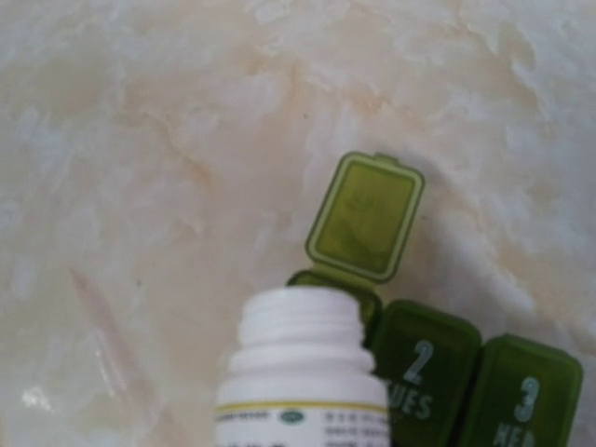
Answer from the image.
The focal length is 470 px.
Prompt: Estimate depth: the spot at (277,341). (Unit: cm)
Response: 8.5 centimetres

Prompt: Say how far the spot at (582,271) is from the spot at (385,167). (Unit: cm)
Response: 7.8 centimetres

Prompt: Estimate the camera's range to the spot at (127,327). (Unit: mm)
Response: 164 millimetres

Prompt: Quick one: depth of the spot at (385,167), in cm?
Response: 15.4 centimetres

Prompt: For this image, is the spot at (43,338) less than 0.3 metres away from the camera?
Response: yes

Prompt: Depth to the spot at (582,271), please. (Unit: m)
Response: 0.149 metres

